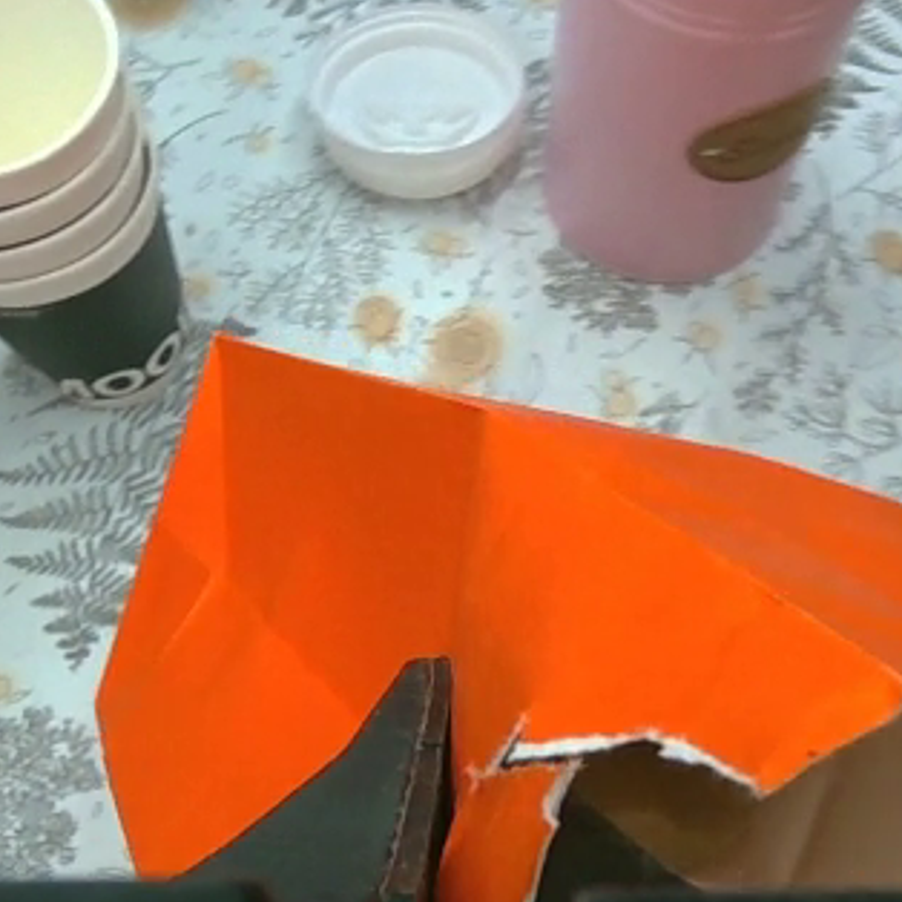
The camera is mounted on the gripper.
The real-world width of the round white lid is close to 0.089 m.
